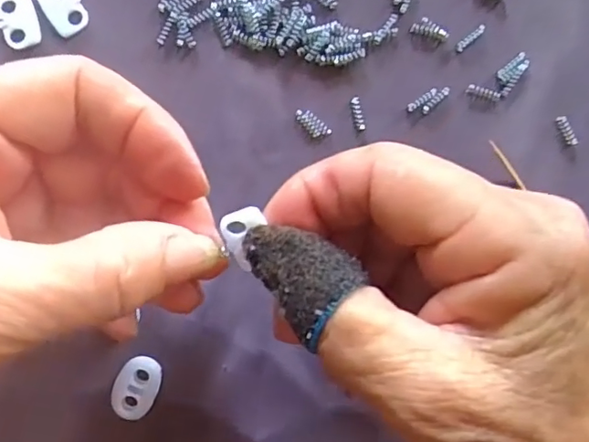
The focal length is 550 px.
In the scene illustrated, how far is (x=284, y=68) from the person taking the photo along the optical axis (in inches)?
7.71

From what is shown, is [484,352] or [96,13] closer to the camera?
[484,352]

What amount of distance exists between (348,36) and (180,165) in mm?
88

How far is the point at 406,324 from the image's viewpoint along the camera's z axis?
0.414 feet

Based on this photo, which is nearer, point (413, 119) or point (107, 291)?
point (107, 291)

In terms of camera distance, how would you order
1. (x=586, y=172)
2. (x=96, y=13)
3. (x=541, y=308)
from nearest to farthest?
(x=541, y=308) < (x=96, y=13) < (x=586, y=172)

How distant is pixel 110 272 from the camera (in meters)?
0.122

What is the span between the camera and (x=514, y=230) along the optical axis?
12.1cm

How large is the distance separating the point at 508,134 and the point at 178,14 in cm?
12.5

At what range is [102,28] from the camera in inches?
7.39

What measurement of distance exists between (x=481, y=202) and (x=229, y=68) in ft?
0.346

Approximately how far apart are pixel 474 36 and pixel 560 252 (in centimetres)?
11.1

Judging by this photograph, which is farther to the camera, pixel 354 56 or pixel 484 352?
pixel 354 56

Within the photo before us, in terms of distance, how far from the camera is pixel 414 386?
0.120m

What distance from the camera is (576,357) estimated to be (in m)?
0.121

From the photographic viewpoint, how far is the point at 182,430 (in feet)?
0.656

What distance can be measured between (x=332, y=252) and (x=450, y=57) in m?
0.107

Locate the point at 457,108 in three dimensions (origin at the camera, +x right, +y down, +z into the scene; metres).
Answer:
(0.059, -0.041, 0.203)

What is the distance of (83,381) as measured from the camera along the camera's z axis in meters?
0.190

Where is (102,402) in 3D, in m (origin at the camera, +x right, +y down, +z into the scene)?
(-0.068, 0.064, 0.192)

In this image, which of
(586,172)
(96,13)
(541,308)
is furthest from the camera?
(586,172)

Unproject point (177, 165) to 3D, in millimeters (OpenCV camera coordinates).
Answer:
(-30, -14, 140)

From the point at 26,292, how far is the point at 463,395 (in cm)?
9.5
